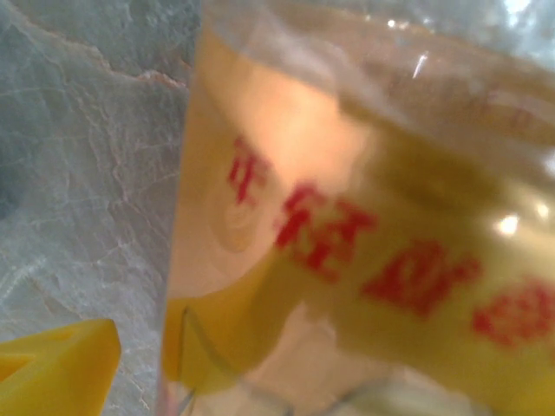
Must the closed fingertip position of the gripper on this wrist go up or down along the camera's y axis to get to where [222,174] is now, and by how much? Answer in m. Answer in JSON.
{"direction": "up", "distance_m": 0.044}

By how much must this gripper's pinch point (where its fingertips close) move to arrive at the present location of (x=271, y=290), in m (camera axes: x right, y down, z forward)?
(-0.002, -0.008, 0.016)

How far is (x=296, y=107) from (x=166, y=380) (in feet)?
0.530

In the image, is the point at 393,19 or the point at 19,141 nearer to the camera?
the point at 393,19

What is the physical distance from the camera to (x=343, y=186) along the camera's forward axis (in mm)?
89

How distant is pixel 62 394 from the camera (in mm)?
70

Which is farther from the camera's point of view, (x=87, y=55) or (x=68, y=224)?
(x=68, y=224)

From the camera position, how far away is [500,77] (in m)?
0.071

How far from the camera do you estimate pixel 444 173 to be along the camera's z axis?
0.269ft

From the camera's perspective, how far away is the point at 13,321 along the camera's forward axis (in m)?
0.174

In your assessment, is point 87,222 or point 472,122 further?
point 87,222

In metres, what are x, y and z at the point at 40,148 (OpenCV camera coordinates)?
(-0.071, -0.018, 0.104)

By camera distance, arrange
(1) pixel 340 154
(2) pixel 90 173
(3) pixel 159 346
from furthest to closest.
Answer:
(3) pixel 159 346
(2) pixel 90 173
(1) pixel 340 154

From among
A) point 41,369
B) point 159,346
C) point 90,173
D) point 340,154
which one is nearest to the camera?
point 41,369

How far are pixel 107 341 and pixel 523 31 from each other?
117 mm

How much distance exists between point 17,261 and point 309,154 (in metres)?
0.134

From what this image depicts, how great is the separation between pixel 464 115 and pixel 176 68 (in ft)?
0.221

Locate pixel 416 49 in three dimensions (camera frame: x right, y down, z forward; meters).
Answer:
(0.030, -0.034, 0.071)

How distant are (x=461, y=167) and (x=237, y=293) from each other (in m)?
0.077

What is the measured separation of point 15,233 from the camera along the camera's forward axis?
0.430 ft

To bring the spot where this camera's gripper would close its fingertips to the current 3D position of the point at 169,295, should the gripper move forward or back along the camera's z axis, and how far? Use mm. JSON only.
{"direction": "forward", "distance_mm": 42}

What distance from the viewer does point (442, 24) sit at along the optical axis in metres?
0.068

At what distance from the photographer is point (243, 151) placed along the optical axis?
92mm

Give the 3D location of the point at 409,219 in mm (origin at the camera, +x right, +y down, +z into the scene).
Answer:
(36, 3, 89)

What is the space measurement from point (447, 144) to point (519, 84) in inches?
0.69

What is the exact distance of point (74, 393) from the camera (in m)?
0.074

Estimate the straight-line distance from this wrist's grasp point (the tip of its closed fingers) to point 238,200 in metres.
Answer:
0.039
